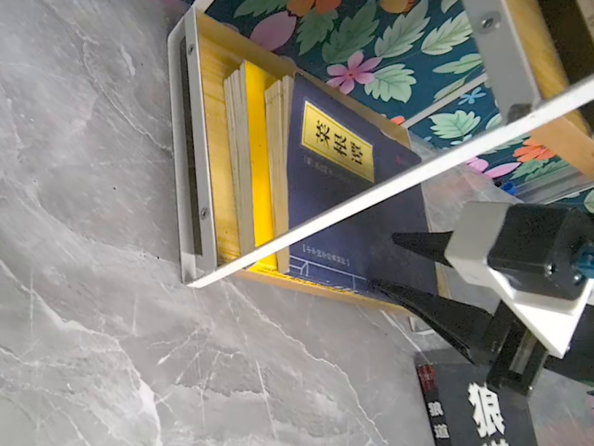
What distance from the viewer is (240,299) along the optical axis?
362 millimetres

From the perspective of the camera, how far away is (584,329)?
322 mm

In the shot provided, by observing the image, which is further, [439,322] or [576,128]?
[439,322]

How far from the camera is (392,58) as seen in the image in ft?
2.040

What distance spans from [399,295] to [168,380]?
17.4 centimetres

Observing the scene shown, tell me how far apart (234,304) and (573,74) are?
0.701 feet

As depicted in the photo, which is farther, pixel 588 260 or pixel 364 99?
pixel 364 99

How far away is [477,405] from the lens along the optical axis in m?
0.535

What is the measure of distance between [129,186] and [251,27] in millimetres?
268

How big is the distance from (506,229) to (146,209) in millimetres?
198

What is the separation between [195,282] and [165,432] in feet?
0.306

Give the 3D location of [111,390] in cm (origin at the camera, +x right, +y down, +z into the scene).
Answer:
(-10.2, 8.8, 25.2)

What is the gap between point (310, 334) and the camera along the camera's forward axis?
41.0 centimetres

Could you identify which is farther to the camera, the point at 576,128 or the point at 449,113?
the point at 449,113

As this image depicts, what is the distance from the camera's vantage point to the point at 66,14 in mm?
328

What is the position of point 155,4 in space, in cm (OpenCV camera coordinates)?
(-12.1, -17.4, 41.3)

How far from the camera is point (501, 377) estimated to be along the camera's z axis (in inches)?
12.50

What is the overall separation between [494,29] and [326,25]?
0.361m

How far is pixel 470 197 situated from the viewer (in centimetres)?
77.2

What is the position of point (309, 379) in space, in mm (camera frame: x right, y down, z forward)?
(6, 113, 391)

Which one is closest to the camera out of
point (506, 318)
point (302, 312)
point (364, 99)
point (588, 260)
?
point (588, 260)

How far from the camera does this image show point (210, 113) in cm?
35.1

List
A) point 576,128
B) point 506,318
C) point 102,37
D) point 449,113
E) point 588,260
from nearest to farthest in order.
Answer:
point 576,128 < point 588,260 < point 506,318 < point 102,37 < point 449,113
